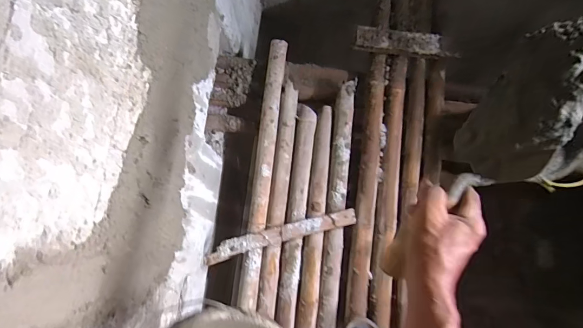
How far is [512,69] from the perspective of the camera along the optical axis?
355mm

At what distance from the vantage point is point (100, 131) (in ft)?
1.570

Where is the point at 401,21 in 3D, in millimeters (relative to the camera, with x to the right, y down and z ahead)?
(338, -435, 1049)

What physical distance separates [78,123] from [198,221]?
0.513 meters

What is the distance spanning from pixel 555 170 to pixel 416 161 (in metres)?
0.328

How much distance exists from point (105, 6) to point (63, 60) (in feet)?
0.380

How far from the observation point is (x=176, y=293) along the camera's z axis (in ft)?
2.688

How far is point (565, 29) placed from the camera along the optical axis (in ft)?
1.067

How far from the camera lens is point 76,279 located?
1.443 ft

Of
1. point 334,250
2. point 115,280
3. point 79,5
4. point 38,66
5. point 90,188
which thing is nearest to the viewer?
point 38,66

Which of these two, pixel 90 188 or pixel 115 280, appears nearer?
pixel 90 188

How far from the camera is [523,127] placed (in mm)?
337

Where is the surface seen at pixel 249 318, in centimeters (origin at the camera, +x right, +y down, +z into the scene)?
(-6.6, 24.3, 52.8)

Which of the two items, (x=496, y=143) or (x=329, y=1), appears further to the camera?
(x=329, y=1)

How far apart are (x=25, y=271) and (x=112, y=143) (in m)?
0.209

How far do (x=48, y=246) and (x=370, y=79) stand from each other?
34.81 inches

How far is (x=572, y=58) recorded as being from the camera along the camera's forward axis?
315 mm

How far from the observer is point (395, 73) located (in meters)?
1.023

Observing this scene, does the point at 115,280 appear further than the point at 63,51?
Yes

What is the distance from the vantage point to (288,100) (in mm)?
1007

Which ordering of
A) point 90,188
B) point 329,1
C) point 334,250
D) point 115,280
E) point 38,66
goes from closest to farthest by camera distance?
point 38,66 < point 90,188 < point 115,280 < point 334,250 < point 329,1

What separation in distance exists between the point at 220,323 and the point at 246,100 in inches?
27.77

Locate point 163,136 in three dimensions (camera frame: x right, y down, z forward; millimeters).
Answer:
(-243, -52, 638)
